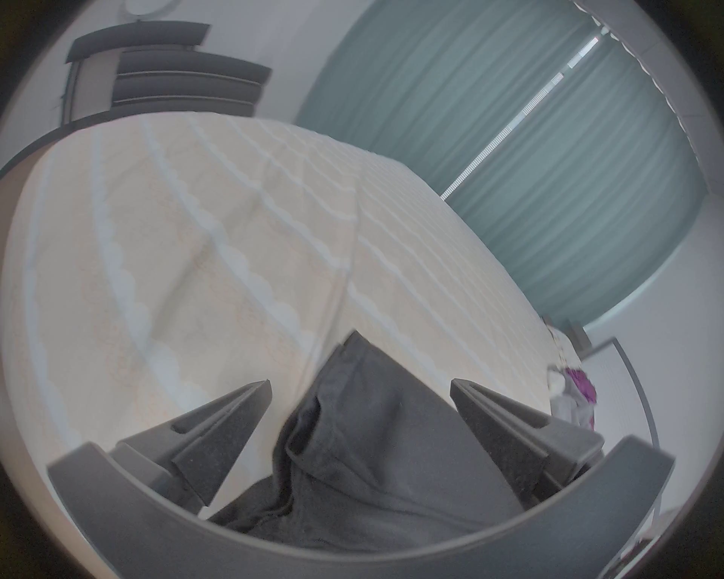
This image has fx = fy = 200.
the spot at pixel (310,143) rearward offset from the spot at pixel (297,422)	283 millimetres
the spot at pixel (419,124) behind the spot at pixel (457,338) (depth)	889 millimetres
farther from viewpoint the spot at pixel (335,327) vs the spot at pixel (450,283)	The spot at pixel (450,283)
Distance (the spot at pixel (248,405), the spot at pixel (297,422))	36 millimetres
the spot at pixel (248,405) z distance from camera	70 millimetres
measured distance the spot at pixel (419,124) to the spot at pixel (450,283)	1472 millimetres
